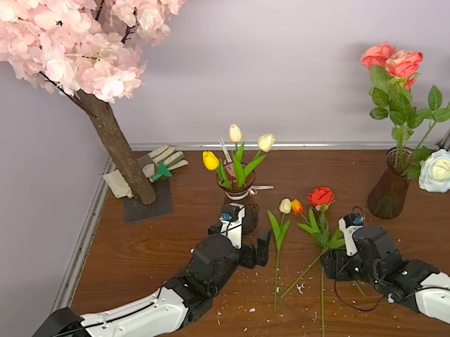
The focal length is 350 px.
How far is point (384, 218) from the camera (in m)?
1.036
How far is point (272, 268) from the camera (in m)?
0.945
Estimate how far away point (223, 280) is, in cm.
69.1
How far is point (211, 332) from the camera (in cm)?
84.9
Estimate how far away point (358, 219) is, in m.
0.765
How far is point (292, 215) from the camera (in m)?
1.046
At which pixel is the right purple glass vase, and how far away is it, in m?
(386, 197), 0.978 m
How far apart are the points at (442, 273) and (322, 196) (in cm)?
45.8
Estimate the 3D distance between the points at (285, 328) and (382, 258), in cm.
33.5
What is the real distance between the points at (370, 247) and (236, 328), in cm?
40.1
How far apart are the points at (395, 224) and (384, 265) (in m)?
0.416
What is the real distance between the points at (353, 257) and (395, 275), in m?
0.132
